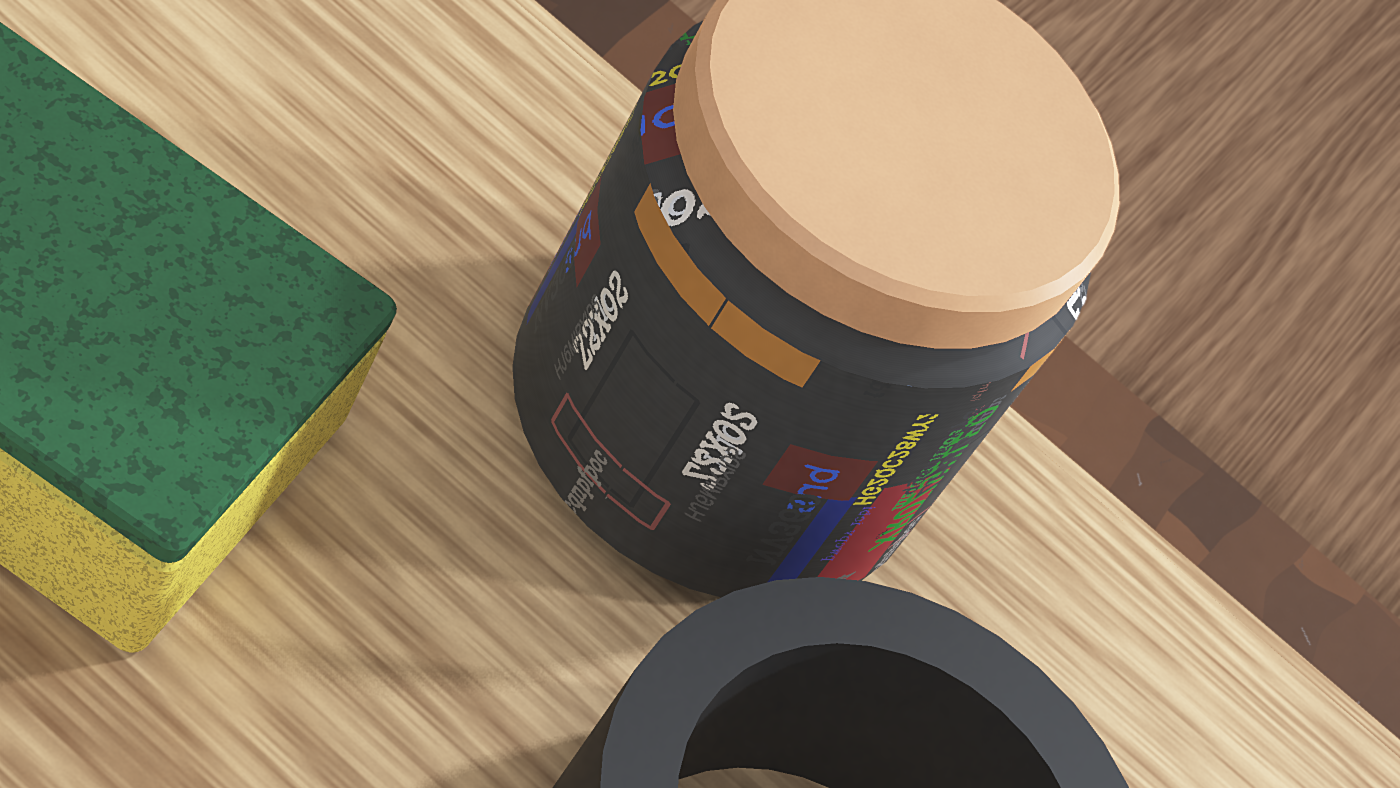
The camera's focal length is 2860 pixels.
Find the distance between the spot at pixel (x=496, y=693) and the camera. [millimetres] 530 mm
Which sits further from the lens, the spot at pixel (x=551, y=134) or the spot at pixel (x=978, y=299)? The spot at pixel (x=551, y=134)
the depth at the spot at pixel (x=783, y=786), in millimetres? 541 mm
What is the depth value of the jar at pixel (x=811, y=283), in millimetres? 487 mm
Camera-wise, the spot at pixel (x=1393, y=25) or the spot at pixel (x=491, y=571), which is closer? The spot at pixel (x=491, y=571)
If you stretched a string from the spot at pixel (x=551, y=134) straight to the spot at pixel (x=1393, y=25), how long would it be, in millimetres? 2442 mm
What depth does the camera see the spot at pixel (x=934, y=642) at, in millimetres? 512 mm
